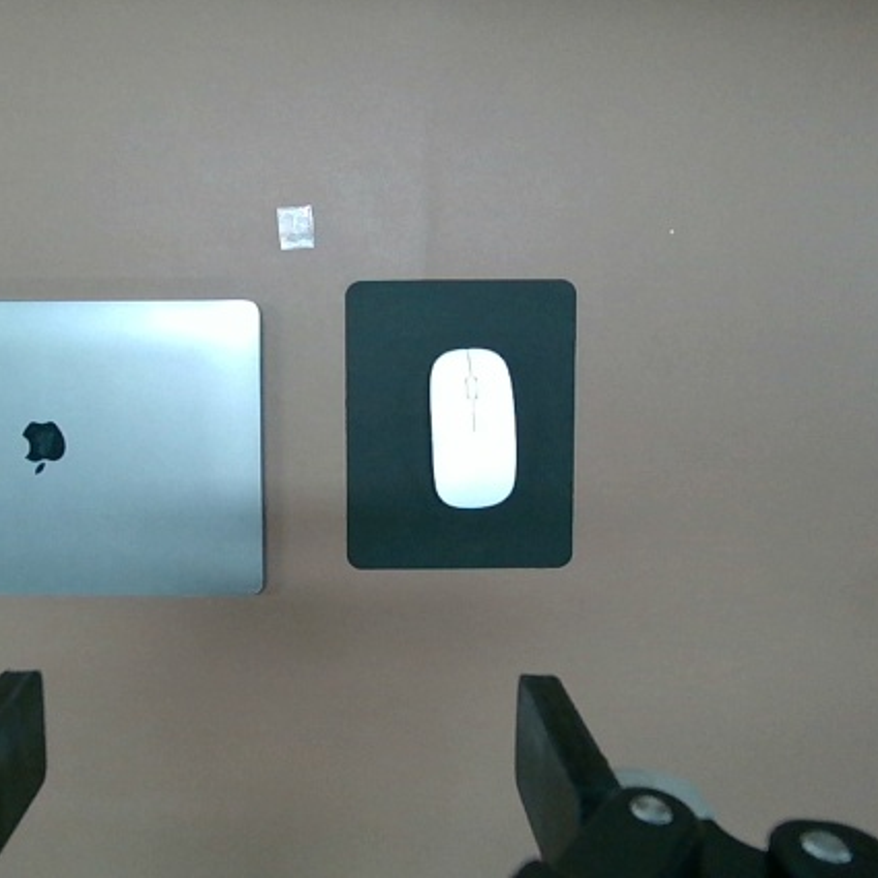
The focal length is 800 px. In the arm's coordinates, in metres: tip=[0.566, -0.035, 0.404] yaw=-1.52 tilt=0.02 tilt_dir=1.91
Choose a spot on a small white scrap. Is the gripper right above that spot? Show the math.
Small white scrap: pixel (292, 217)
Where the gripper would land: (332, 423)
Gap right in the picture ≈ -0.025 m
Gap up in the picture ≈ 0.145 m
Picture right, in the arm's axes = (cos(yaw), sin(yaw)) = (cos(-1.52), sin(-1.52)) = (0.051, -0.999)
Picture up, in the arm's axes = (-sin(yaw), cos(yaw)) = (0.999, 0.051)
Move = gap right × picture right + gap up × picture up = -0.025 × (0.051, -0.999) + 0.145 × (0.999, 0.051) = (0.144, 0.032) m
Target = tip + move = (0.566, -0.035) + (0.144, 0.032) = (0.710, -0.003) m
Distance to move = √(0.144² + 0.032²) = 0.148 m
Lined up (within 0.02 m)? 0.148 ≥ 0.02, so no
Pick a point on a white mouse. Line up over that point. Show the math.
White mouse: pixel (472, 393)
Where the gripper would land: (332, 423)
Gap right in the picture ≈ 0.100 m
Gap up in the picture ≈ 0.020 m
Picture right, in the arm's axes = (cos(yaw), sin(yaw)) = (cos(-1.52), sin(-1.52)) = (0.051, -0.999)
Picture up, in the arm's axes = (-sin(yaw), cos(yaw)) = (0.999, 0.051)
Move = gap right × picture right + gap up × picture up = 0.100 × (0.051, -0.999) + 0.020 × (0.999, 0.051) = (0.025, -0.099) m
Target = tip + move = (0.566, -0.035) + (0.025, -0.099) = (0.591, -0.134) m
Distance to move = √(0.025² + (-0.099)²) = 0.102 m
Already lined up (within 0.02 m)? 0.102 ≥ 0.02, so no
